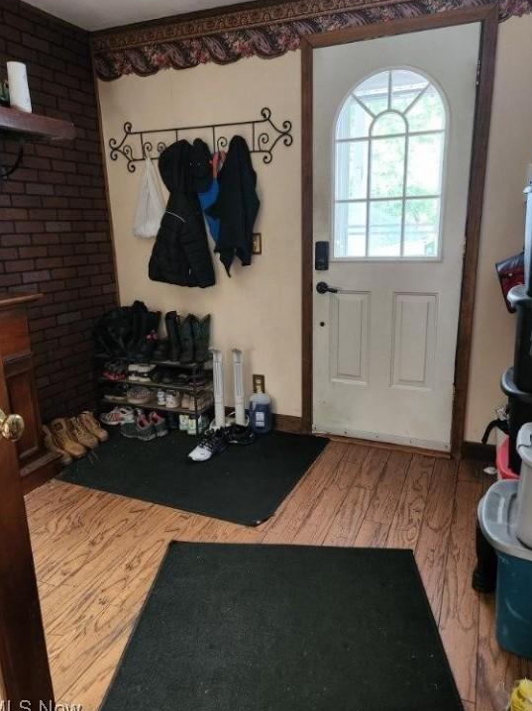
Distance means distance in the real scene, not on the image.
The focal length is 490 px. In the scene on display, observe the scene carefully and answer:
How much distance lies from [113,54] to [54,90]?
457 mm

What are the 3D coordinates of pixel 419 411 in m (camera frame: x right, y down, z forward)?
(0.85, 0.31, 2.71)

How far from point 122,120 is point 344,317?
1844 millimetres

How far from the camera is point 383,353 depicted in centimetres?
271

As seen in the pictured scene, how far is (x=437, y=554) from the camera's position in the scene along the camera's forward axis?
1924 mm

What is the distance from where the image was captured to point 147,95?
2.92 m

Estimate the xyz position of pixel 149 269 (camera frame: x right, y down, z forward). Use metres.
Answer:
(-0.73, -0.53, 3.04)

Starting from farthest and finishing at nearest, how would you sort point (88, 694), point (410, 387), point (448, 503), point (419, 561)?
point (410, 387)
point (448, 503)
point (419, 561)
point (88, 694)

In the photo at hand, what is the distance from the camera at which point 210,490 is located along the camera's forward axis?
2.40m

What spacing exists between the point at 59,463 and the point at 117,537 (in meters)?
0.76

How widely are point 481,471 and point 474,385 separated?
44 centimetres

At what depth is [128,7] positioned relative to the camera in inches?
101

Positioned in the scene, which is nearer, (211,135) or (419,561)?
(419,561)

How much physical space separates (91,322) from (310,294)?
1.41 metres

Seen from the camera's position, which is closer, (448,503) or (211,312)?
(448,503)

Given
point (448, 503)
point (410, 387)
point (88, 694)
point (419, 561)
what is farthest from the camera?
point (410, 387)

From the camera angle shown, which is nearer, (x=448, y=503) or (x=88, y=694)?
(x=88, y=694)

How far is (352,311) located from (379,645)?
1669 millimetres

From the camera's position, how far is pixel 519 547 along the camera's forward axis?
4.57ft

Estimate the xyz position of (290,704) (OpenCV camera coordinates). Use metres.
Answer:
(0.07, 0.96, 1.35)

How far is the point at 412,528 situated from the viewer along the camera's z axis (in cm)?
209

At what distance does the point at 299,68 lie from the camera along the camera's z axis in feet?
8.37

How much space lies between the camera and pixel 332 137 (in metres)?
2.55
